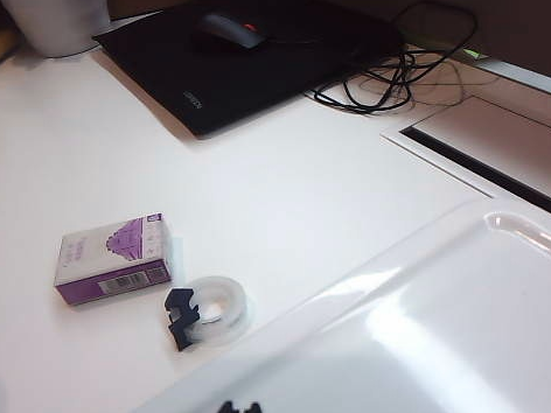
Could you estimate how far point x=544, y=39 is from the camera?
44.5 centimeters.
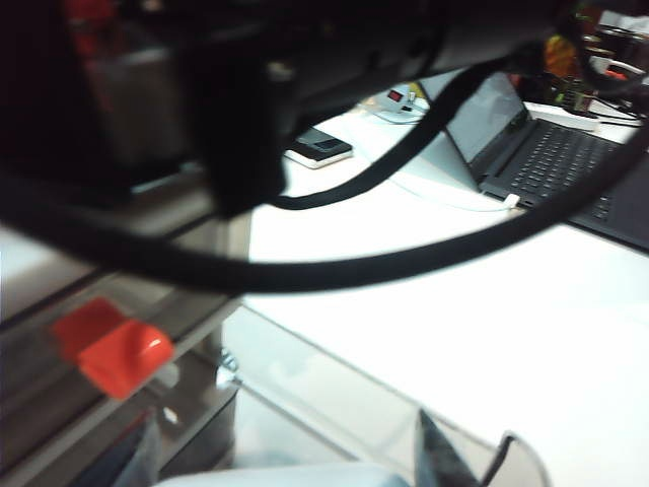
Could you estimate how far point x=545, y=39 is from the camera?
14.4 centimeters.
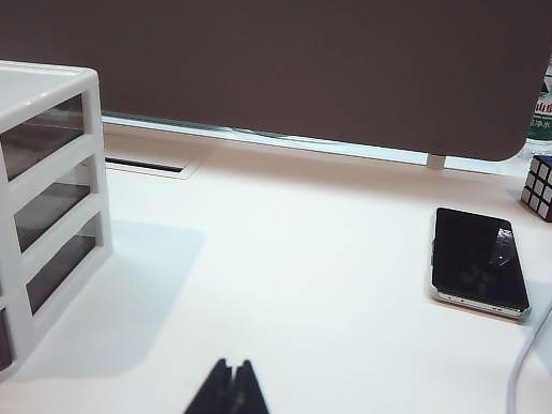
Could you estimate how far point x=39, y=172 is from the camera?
30.6 centimeters.
